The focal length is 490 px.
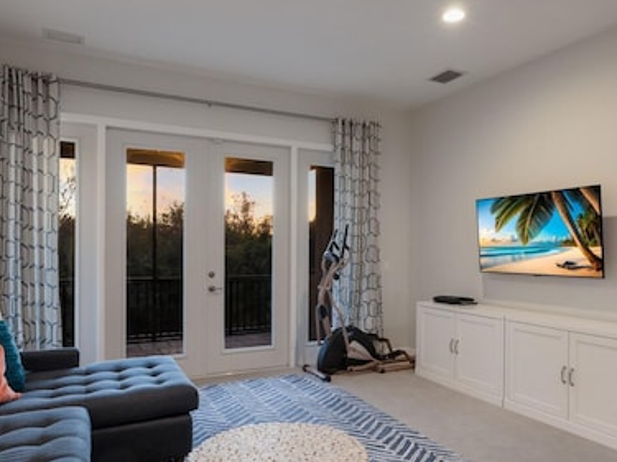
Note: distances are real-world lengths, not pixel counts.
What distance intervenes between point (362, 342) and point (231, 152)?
2.33m

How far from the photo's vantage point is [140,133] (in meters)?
4.61

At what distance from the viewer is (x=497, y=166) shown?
4.61m

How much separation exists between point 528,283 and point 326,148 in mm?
2463

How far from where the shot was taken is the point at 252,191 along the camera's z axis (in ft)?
16.6

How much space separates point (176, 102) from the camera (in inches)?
185

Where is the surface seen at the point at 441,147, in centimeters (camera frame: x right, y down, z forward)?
(146, -91, 532)

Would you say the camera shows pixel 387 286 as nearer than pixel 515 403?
No

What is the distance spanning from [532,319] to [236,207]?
2.91 meters

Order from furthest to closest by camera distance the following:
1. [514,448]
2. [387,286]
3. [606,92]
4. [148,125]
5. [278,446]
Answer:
[387,286] > [148,125] > [606,92] > [514,448] > [278,446]

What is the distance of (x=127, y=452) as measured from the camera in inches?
103

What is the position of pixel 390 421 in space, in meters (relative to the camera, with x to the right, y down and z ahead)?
(0.60, 1.39, 3.50)

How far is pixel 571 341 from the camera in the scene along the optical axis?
3304 mm

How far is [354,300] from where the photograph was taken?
5.32 meters

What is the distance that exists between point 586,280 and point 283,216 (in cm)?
287

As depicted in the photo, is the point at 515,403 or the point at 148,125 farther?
the point at 148,125

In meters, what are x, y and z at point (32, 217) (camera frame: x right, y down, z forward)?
(-2.17, -0.10, 4.00)

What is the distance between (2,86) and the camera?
3.97 metres

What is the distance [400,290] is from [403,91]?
2.23 meters

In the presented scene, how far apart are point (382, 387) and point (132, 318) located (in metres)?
2.36

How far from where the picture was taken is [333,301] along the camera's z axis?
5104mm

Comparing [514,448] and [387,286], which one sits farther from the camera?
[387,286]

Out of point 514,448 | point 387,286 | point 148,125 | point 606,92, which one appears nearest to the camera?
point 514,448
